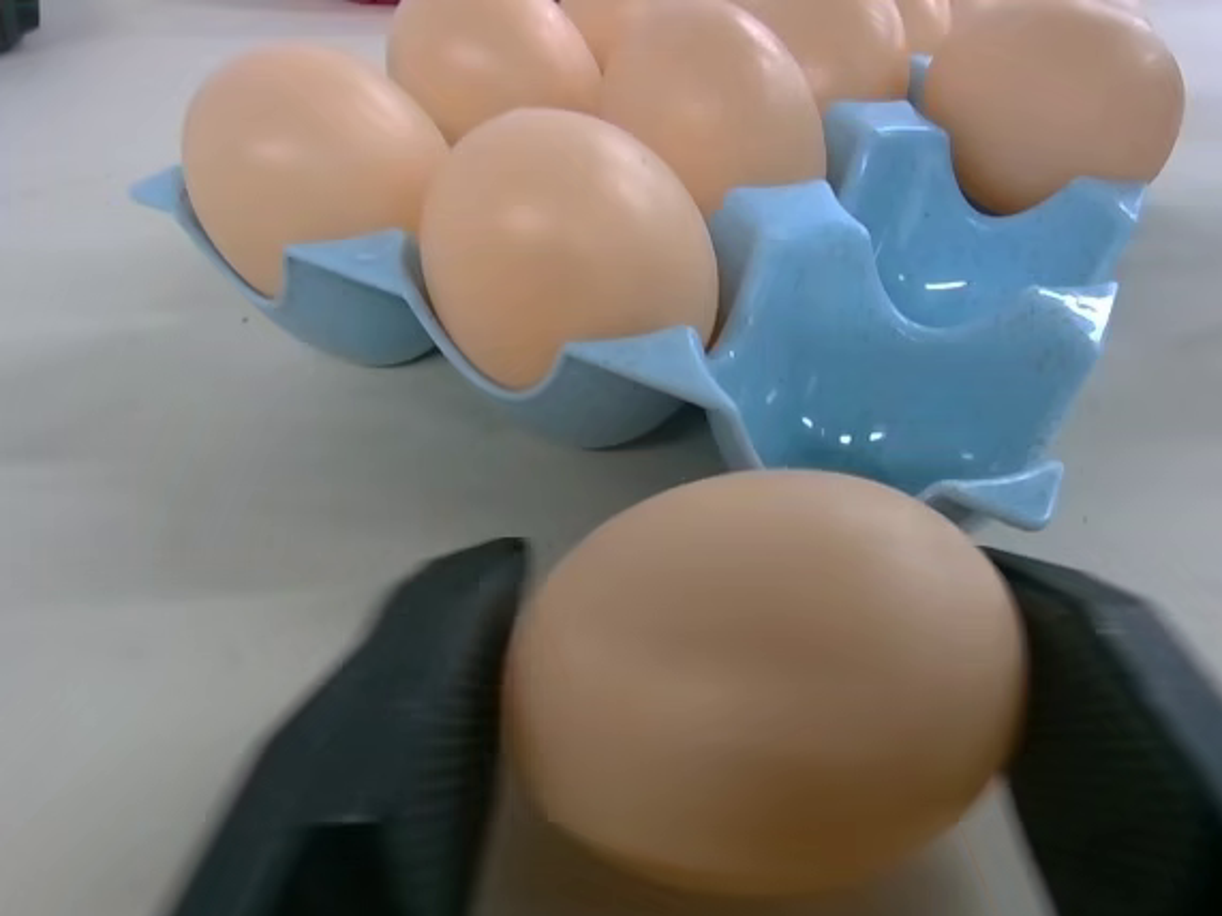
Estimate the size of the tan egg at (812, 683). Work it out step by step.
Real size ≈ 4.7 cm
Edges: (506, 683), (1024, 683)
Size in pixels = 1024 - 506 = 518 px
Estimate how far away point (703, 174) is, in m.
0.120
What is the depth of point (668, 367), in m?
0.090
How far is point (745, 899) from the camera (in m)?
0.072
